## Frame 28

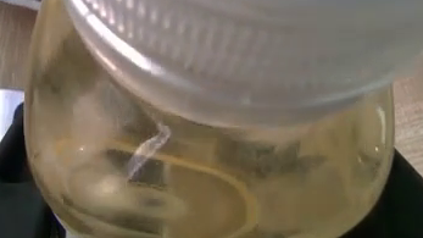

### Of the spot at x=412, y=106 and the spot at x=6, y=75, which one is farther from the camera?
The spot at x=412, y=106.

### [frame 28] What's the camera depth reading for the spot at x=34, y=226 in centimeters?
Approx. 6.9 centimetres.

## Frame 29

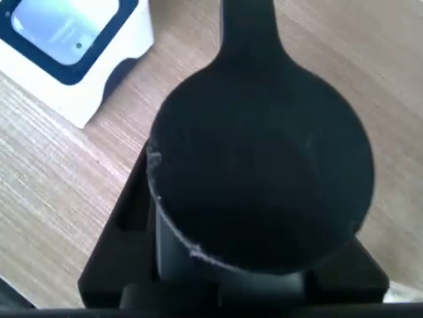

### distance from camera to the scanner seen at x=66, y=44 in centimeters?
Approx. 21.1 centimetres.

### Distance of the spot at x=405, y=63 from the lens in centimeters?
Approx. 34.9 centimetres.

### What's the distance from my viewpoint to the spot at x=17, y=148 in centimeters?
Approx. 25.0 centimetres.

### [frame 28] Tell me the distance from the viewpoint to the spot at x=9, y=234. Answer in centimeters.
Approx. 6.7 centimetres.

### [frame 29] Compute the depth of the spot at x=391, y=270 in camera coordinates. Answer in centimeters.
Approx. 30.1 centimetres.

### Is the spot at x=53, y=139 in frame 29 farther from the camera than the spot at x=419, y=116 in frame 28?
No.

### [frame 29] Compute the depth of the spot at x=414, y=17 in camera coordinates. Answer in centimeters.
Approx. 36.2 centimetres.

